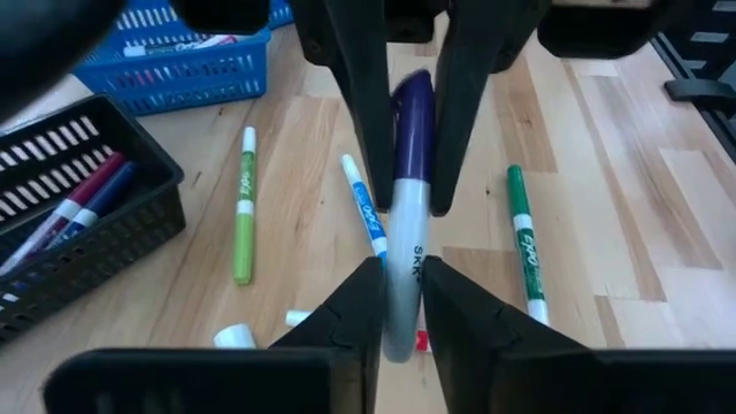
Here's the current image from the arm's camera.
- the purple-capped marker camera depth: 0.105 m
- the purple-capped marker estimated length: 0.087 m
- the purple-capped marker physical width: 0.011 m
